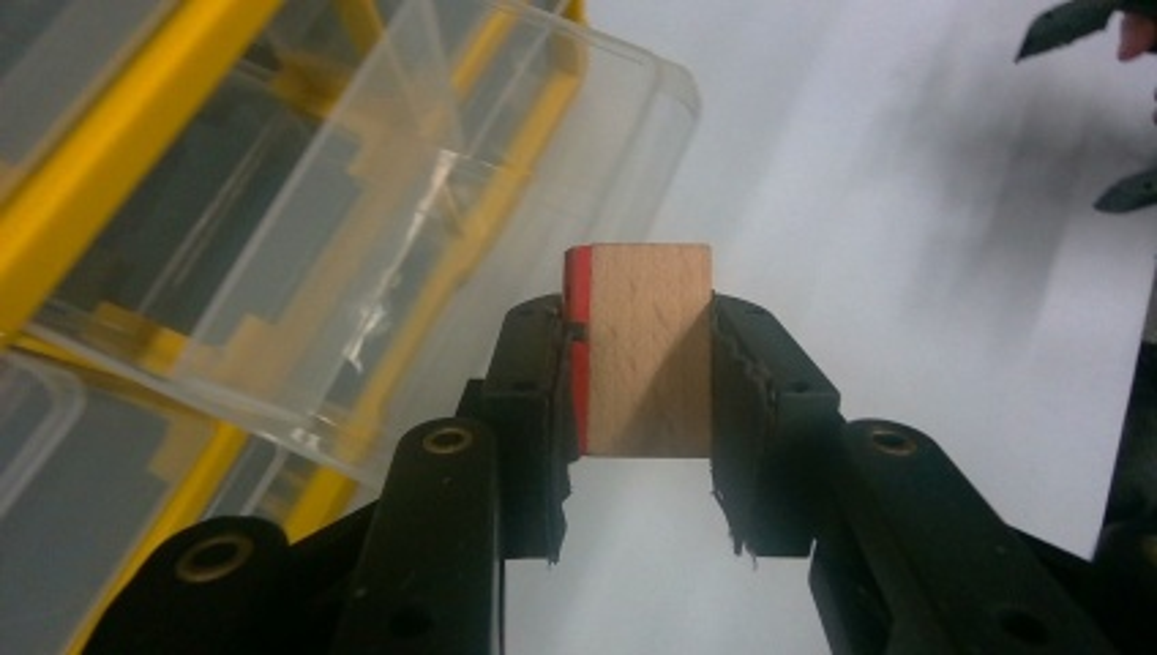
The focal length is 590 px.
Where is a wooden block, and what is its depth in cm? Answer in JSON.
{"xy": [639, 285], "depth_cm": 8.9}
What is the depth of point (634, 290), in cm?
8.9
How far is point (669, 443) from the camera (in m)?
0.089
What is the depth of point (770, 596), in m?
0.291
